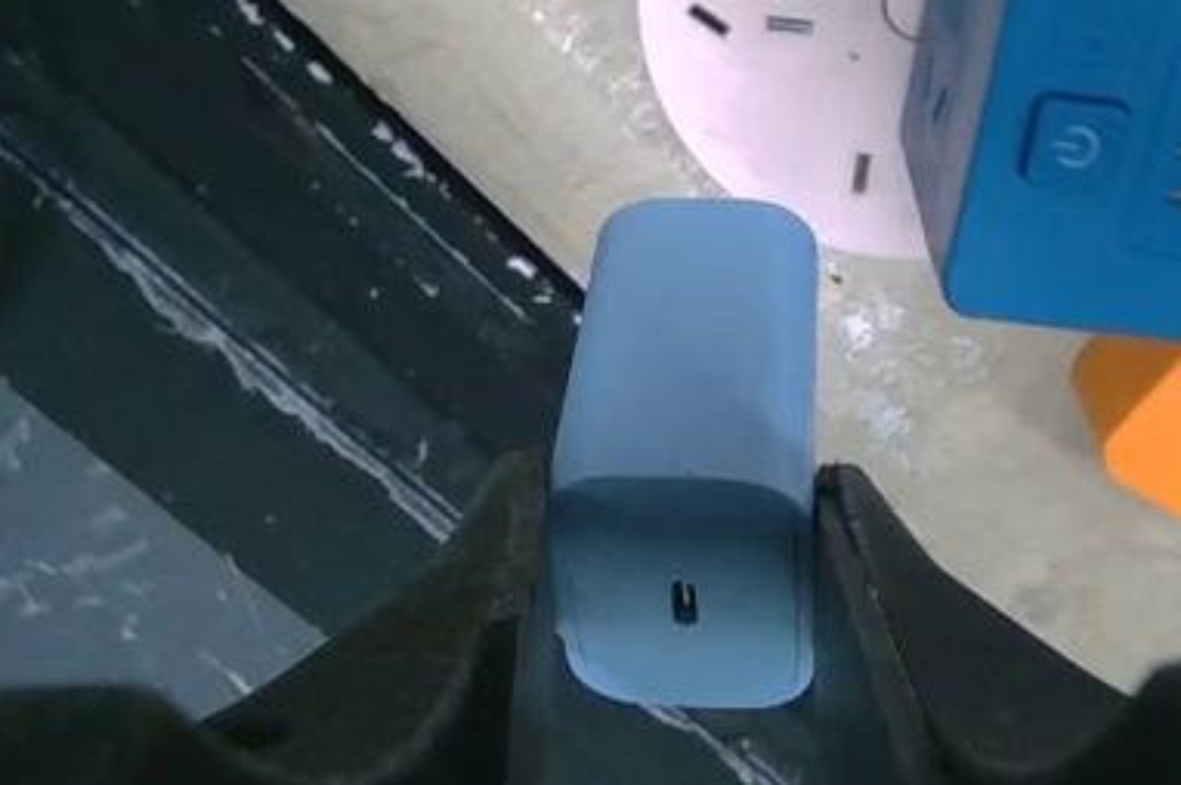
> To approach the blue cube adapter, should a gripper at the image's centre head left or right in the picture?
right
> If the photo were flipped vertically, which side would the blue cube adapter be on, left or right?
right
